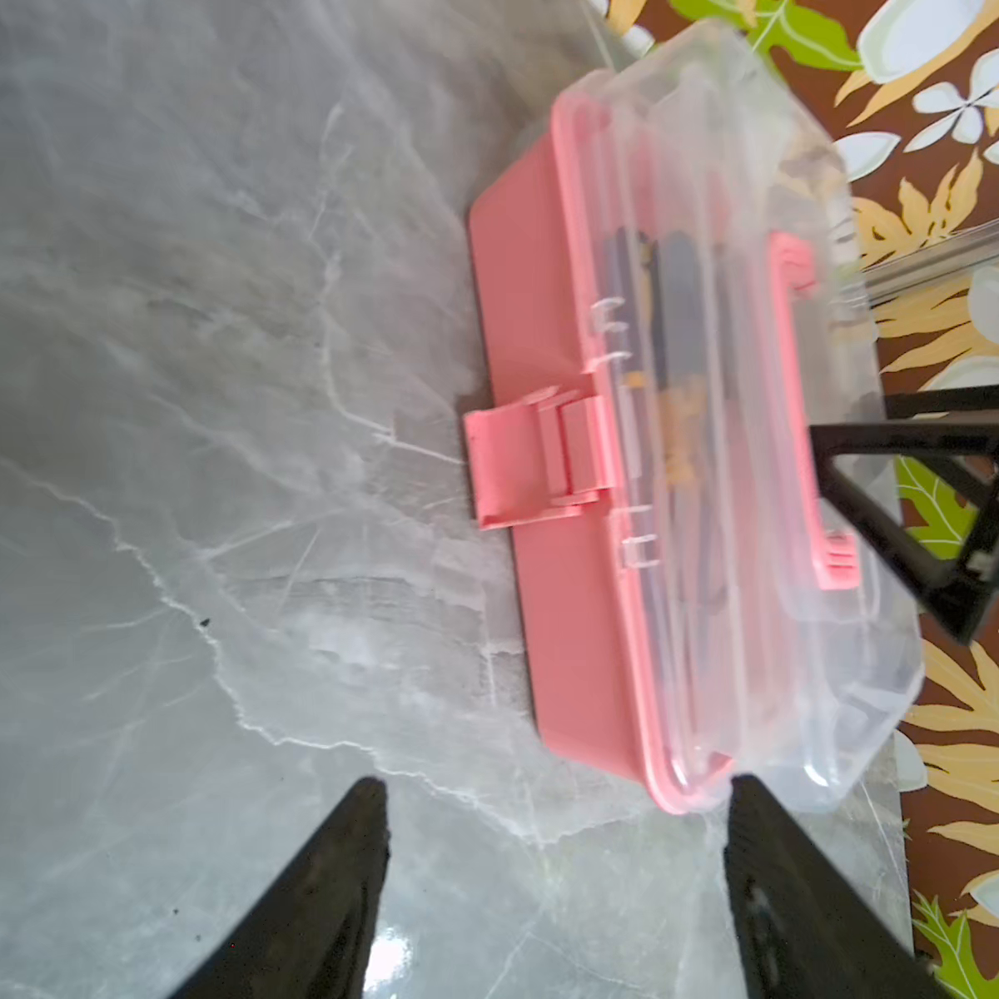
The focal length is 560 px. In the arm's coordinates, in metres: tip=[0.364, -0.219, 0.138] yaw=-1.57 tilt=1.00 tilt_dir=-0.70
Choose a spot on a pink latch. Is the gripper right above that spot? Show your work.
Pink latch: at (534, 442)
Spot straight below the gripper: (271, 733)
Error right in the image ≈ 0.075 m
Error up in the image ≈ 0.099 m
Image right, in the arm's axes = (cos(yaw), sin(yaw)) = (cos(-1.57), sin(-1.57)) = (0.001, -1.000)
Image up, in the arm's axes = (-sin(yaw), cos(yaw)) = (1.000, 0.001)
Move = error right × image right + error up × image up = 0.075 × (0.001, -1.000) + 0.099 × (1.000, 0.001) = (0.099, -0.075) m
New position = tip + move = (0.364, -0.219) + (0.099, -0.075) = (0.463, -0.294) m
Distance to move = √(0.099² + (-0.075)²) = 0.124 m
Lined up (within 0.02 m)? 0.124 ≥ 0.02, so no
